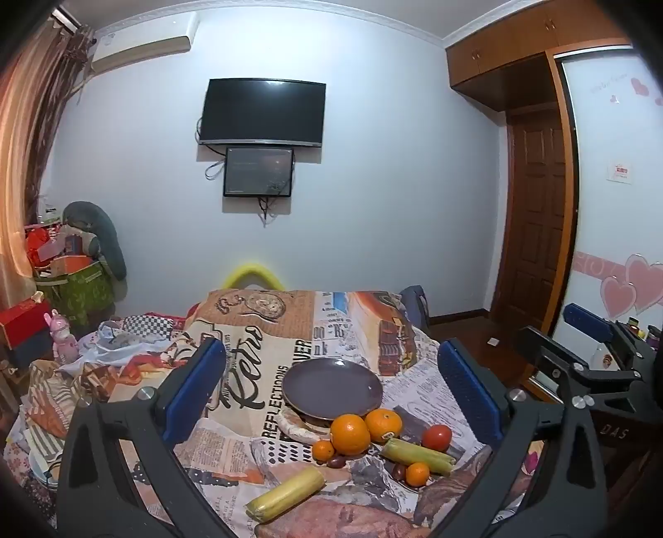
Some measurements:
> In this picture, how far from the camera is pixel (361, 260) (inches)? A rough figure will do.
66 inches
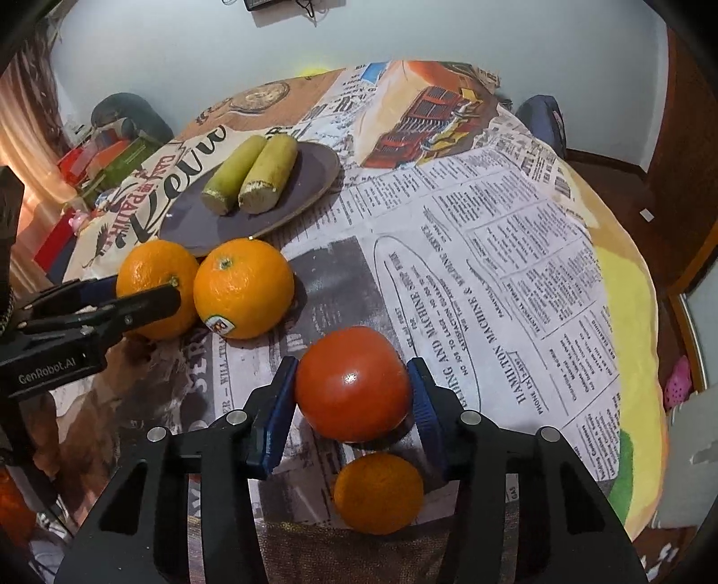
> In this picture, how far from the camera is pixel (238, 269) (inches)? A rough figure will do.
6 inches
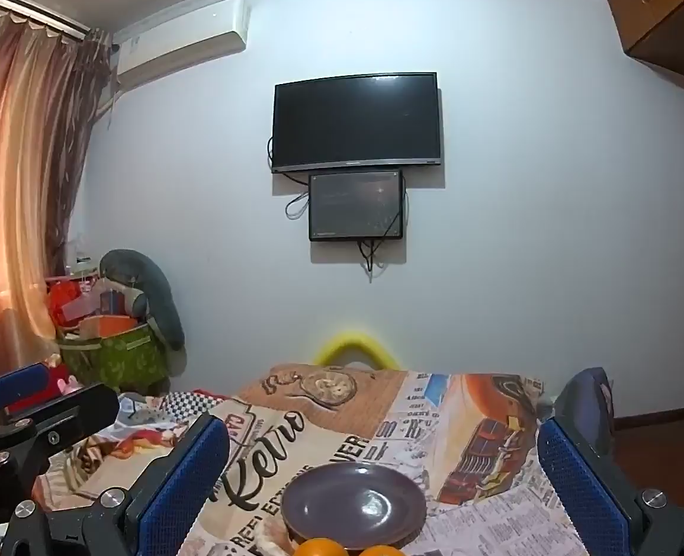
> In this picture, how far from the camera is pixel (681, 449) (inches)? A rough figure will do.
42 inches
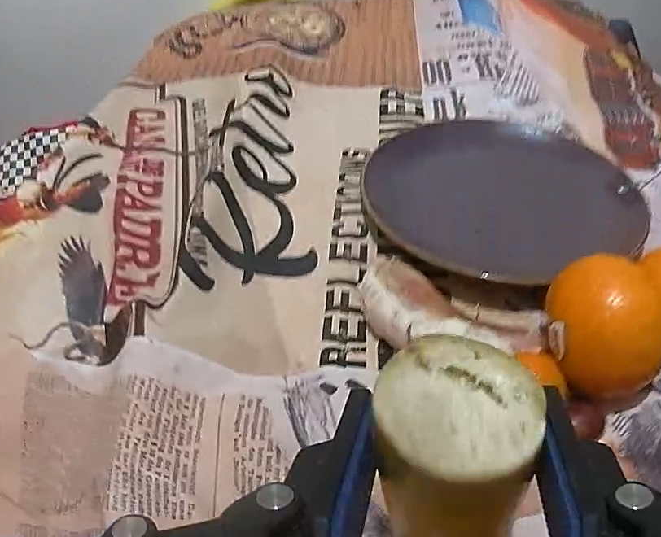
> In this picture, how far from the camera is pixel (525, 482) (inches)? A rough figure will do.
4 inches
